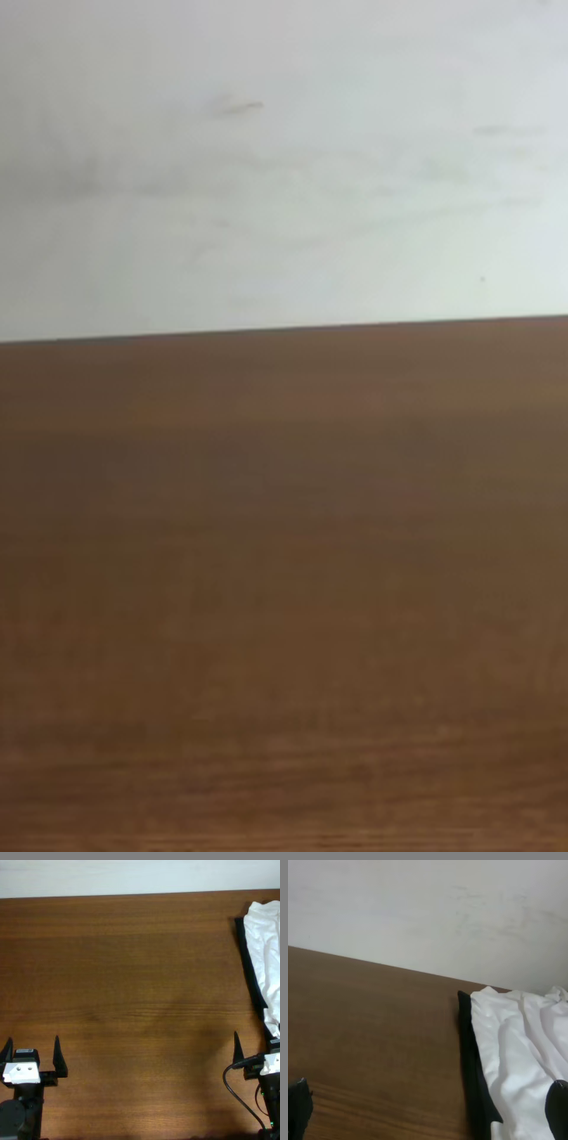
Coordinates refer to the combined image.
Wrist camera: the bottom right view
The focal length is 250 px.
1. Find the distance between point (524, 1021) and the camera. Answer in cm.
41.3 cm
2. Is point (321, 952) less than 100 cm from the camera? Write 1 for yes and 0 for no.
1
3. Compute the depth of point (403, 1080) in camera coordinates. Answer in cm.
32.2 cm
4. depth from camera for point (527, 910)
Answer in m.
0.534 m
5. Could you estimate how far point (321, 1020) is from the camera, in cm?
40.1 cm
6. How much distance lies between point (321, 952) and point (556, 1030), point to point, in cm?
55.5 cm
